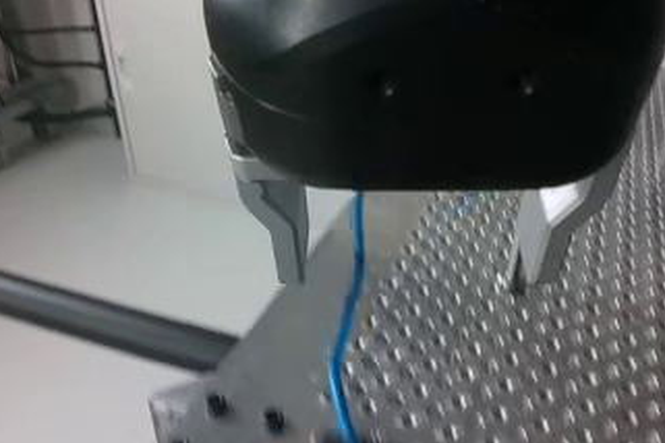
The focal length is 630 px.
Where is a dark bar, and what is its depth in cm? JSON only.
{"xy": [160, 340], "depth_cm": 38.8}
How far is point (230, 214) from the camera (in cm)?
170.3
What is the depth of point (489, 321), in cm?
36.4
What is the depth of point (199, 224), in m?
1.65
